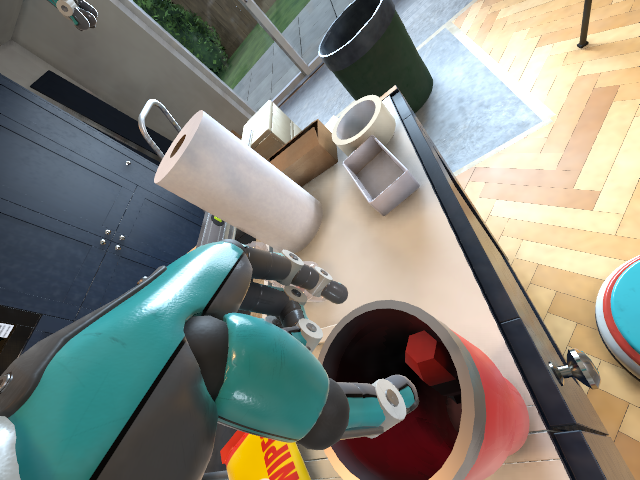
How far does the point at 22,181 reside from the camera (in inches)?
72.59

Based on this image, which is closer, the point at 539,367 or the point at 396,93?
the point at 539,367

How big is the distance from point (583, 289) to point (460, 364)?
1.118 metres

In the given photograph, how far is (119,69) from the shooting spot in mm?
3099

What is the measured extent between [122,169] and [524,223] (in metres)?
2.808

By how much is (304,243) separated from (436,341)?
392 millimetres

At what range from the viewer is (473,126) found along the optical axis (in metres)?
1.492

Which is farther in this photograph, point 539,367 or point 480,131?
point 480,131

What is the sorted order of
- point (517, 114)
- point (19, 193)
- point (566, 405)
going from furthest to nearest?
point (19, 193) > point (517, 114) > point (566, 405)

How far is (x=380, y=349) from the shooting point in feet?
0.711

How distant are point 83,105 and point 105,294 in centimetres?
234.6

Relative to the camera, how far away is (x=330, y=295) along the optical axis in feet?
0.404

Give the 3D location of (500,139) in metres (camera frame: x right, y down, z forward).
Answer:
(0.840, -0.468, 1.357)

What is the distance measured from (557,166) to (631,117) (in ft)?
0.855

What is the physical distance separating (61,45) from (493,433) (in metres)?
4.325

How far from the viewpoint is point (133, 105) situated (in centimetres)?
340.1

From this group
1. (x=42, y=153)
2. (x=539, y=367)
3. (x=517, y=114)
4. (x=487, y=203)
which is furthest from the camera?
(x=42, y=153)

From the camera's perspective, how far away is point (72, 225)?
193.9 cm

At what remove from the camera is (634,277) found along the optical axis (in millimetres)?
742

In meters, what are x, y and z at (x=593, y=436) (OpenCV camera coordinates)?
(0.273, 0.196, 0.291)

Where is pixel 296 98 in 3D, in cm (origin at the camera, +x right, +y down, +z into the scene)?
(-26.6, -160.1, 329.9)

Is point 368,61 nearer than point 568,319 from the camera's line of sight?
No

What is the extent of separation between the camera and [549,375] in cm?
24.8
